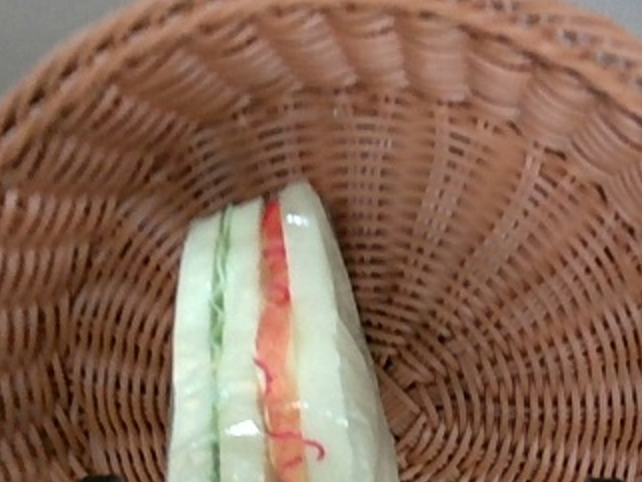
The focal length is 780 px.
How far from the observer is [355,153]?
0.856 feet

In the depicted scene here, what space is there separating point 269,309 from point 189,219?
6.5 centimetres

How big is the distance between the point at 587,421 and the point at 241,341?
127 mm

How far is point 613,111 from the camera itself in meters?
0.212

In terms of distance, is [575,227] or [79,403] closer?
[575,227]

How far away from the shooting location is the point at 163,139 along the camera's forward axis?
0.873 feet

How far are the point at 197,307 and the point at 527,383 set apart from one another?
11.6cm

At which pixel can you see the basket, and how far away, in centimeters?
(611, 253), 25.5 centimeters

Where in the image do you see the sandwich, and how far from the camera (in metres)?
[273, 451], 0.205 metres

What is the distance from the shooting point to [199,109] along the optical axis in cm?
25.8

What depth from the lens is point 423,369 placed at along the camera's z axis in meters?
0.274

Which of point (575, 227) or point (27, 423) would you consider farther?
point (27, 423)

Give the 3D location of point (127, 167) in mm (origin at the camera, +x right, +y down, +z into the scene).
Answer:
(-64, -25, 269)

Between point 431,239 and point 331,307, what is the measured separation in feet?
0.181

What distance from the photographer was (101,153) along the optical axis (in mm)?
257

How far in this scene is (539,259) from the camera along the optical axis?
0.839ft

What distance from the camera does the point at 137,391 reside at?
0.292 m

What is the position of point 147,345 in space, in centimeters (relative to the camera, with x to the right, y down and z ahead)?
(-6.2, 3.7, 28.9)

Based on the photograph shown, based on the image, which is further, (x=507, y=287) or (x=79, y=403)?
(x=79, y=403)
